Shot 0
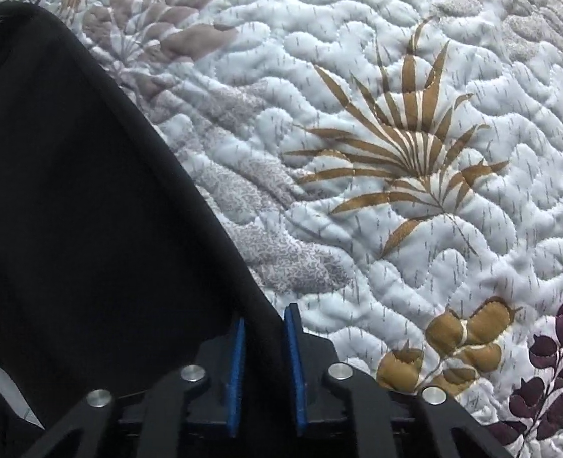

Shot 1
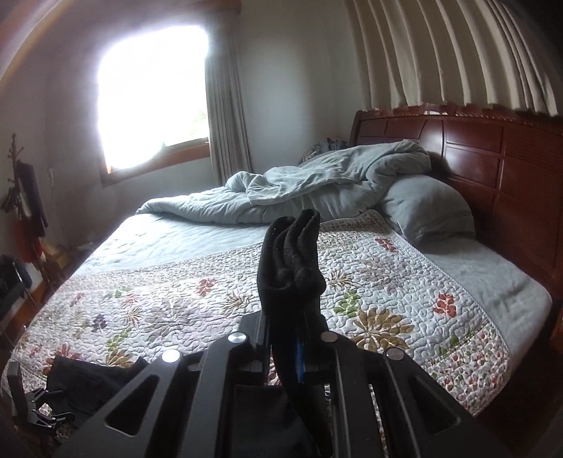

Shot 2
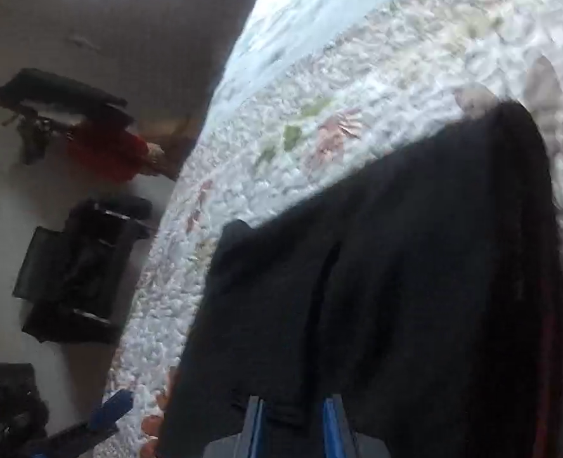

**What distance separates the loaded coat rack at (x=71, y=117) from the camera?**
182.4 cm.

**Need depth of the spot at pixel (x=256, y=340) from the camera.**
Estimated at 22.8 cm.

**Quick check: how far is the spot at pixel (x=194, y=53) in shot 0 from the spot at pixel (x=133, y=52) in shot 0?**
It comes to 5.2 cm.

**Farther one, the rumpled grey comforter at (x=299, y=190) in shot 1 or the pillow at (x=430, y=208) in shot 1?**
I think the rumpled grey comforter.

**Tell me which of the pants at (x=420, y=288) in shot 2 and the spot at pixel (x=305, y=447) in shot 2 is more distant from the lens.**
I think the spot at pixel (x=305, y=447) in shot 2.

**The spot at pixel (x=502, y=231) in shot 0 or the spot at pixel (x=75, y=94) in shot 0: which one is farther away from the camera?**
The farther one is the spot at pixel (x=75, y=94) in shot 0.

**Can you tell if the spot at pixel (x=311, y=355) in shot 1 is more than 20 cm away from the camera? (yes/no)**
No.

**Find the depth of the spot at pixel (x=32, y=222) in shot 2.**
I'd say 197.9 cm.

